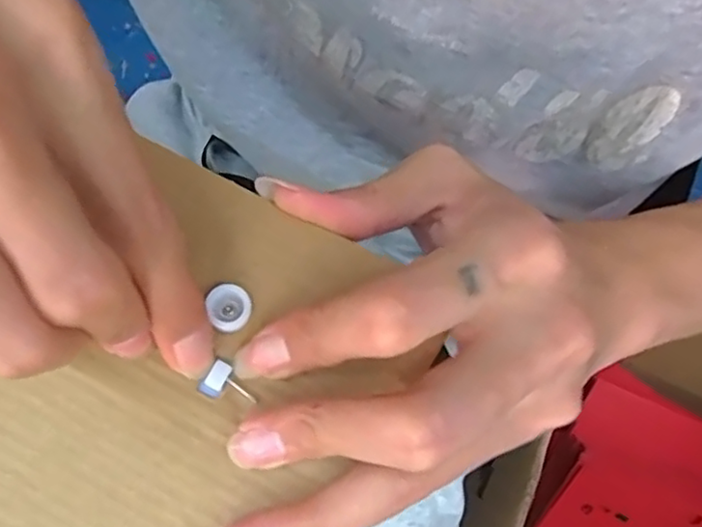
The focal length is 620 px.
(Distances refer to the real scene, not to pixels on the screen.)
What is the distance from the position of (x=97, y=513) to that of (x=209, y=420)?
0.037 m

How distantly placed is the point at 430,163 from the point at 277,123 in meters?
0.162

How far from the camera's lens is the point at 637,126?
0.831 feet

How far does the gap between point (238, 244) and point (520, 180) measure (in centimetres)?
16.3

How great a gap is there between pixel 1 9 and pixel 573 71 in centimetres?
16.9

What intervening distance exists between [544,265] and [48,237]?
0.363 feet

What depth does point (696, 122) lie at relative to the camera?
0.789 feet

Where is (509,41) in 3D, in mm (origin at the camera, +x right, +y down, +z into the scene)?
(46, -67, 212)

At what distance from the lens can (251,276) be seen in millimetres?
172

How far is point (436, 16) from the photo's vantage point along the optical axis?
8.23 inches

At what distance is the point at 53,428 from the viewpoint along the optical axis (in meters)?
0.150

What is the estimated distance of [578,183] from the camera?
0.941ft

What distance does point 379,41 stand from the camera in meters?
0.235

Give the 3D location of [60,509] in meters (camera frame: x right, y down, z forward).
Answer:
(-0.074, 0.063, 0.144)

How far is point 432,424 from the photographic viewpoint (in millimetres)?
131

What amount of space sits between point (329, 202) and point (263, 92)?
17.6 centimetres

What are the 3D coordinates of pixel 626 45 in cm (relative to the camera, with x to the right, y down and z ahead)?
(7.8, -6.2, 20.7)

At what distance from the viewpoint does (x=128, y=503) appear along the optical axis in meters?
0.147
